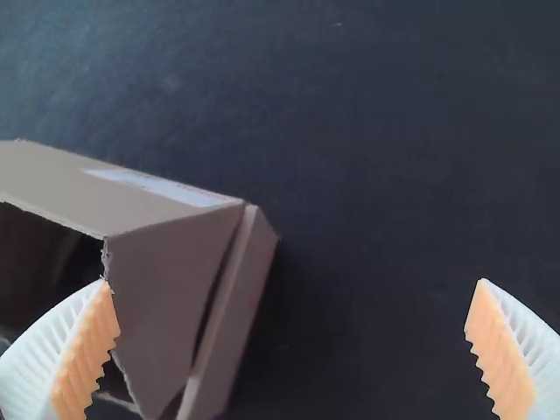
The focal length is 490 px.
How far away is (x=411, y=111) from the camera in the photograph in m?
0.341

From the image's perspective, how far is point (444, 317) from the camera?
302 mm

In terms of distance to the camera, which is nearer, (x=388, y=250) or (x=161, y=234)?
(x=161, y=234)

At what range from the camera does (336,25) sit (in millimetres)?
367

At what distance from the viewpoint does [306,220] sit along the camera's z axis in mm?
329

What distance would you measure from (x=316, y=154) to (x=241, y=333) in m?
0.136

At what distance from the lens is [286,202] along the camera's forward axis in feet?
1.096

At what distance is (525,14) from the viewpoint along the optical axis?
1.160 ft

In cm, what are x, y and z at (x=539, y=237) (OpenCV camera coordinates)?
(18.4, 1.2, 30.6)

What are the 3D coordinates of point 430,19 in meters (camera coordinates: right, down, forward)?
(0.122, -0.171, 0.360)

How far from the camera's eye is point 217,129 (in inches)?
13.94

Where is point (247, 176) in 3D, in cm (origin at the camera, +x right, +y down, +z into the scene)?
(-2.8, -3.1, 34.2)

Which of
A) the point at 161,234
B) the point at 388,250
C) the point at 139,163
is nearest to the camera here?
the point at 161,234

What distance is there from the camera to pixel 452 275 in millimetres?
308

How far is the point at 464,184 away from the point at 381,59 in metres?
0.118

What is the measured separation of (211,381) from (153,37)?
11.71 inches

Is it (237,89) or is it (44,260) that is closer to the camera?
(44,260)

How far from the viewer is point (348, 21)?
1.203 feet

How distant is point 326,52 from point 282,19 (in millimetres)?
52

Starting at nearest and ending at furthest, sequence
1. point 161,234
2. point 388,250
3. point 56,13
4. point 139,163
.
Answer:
point 161,234, point 388,250, point 139,163, point 56,13

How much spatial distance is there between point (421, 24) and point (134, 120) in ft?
0.820

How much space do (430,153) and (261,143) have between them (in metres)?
0.123

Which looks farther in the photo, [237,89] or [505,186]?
[237,89]
